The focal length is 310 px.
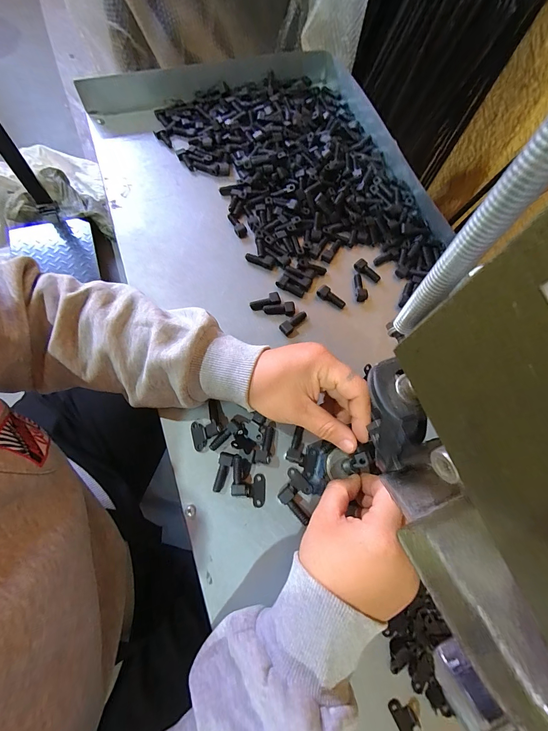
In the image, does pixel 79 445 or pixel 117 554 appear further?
pixel 79 445

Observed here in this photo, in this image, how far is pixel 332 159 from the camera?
1.402 feet

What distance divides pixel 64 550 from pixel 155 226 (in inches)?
14.24

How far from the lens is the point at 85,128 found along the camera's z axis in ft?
5.370

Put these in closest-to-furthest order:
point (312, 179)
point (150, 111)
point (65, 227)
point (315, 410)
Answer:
point (315, 410)
point (312, 179)
point (150, 111)
point (65, 227)

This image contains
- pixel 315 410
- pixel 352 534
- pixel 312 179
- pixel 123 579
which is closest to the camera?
pixel 352 534

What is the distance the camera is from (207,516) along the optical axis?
11.13 inches

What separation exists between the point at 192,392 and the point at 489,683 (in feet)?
0.771

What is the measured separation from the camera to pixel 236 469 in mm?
289

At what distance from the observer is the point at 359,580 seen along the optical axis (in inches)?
7.75

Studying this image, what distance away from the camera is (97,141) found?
1.510 ft

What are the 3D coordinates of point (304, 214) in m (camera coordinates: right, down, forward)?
(0.040, -0.195, 0.407)

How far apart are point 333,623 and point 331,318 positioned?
0.280m

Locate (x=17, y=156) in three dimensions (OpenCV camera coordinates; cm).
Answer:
(-88.8, -72.3, 110.1)

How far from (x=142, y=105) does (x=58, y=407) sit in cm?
46.9

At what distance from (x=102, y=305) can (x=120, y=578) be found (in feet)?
0.863

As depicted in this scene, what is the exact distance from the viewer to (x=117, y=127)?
48.7 cm

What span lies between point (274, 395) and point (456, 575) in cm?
15.6

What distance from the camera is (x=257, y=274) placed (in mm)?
383

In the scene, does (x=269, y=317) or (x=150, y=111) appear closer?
(x=269, y=317)

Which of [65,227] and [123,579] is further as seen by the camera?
[65,227]

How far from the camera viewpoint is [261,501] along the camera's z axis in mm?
289

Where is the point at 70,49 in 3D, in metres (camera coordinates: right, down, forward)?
(-1.009, -1.568, 1.583)
